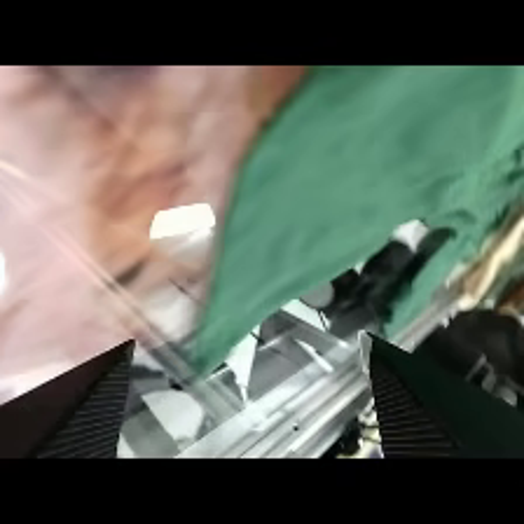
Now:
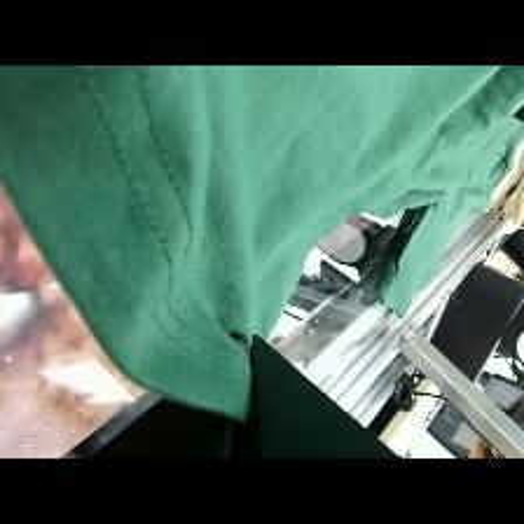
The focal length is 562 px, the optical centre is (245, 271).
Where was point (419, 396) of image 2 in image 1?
[365, 445]
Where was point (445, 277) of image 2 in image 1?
[419, 327]
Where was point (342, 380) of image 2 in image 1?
[320, 400]
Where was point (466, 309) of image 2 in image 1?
[431, 364]
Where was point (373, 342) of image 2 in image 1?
[352, 370]
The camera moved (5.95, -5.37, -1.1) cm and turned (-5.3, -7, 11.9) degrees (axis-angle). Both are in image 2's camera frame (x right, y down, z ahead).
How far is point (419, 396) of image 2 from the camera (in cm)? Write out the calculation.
Same point in image 1: (365, 445)
Lens distortion: small
With the camera's turn undone = (365, 445) rotated by (5.3, 7, -11.9) degrees = (464, 359)
Parallax in x = 464 − 419 = 45 px
Pixels from centre = 464 − 245 = 219 px
Depth = (focal length × move right − pixels from centre × move ahead) ÷ parallax = (562 × 5.95 − 219 × (-1.1)) ÷ 45 = (3343.9 − (-240.9)) ÷ 45 = 3584.8 ÷ 45 = 79.7 cm
